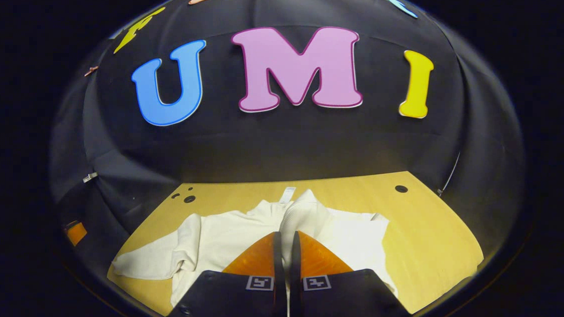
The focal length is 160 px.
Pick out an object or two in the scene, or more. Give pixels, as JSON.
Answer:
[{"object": "light wooden tabletop", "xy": [429, 230]}]

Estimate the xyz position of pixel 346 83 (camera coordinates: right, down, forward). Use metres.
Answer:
(0.188, -0.254, 0.401)

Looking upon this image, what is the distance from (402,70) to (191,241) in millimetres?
881

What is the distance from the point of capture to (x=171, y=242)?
0.340 meters

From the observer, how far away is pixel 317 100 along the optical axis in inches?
17.51

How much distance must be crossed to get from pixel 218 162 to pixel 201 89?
1.055 ft

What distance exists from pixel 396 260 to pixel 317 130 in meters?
0.490

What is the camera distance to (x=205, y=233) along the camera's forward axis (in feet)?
1.300

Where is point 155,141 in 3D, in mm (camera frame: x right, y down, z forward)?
(-545, -92, 529)

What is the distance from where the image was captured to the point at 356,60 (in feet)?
1.157

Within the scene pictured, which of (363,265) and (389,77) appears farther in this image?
(389,77)

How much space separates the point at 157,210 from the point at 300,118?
724 mm

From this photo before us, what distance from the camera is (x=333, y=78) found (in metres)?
0.397

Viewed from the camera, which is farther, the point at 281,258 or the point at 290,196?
the point at 290,196

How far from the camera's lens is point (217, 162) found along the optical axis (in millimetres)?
602

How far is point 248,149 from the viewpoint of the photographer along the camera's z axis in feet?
1.866

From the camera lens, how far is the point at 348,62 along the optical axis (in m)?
0.358

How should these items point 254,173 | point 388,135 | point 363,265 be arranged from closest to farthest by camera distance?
point 363,265 < point 388,135 < point 254,173
